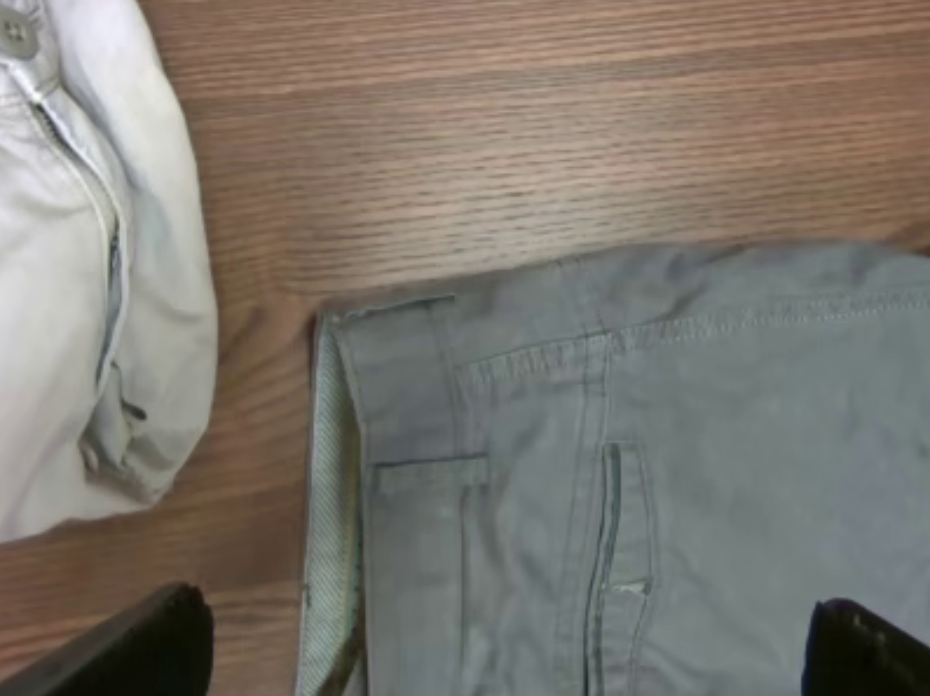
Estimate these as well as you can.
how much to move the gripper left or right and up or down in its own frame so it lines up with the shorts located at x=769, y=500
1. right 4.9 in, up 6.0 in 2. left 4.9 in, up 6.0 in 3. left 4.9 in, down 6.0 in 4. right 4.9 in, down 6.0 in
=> 4
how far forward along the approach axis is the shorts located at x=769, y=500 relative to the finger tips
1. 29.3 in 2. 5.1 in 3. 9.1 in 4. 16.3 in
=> 3
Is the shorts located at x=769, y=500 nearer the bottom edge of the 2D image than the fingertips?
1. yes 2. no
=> 2
